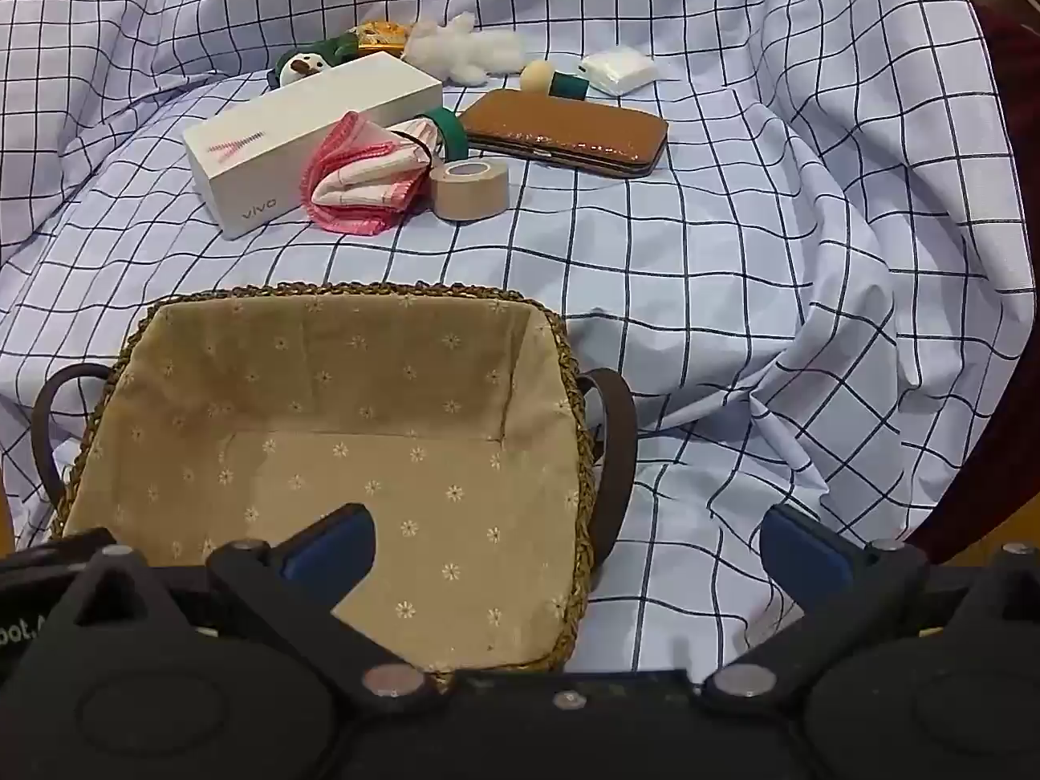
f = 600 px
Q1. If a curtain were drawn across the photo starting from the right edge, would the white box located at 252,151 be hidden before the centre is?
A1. no

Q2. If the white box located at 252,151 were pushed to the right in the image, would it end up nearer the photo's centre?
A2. yes

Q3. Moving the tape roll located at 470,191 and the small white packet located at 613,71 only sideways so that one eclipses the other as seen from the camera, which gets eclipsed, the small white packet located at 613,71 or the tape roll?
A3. the small white packet

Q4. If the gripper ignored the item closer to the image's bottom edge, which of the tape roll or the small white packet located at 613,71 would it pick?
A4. the small white packet

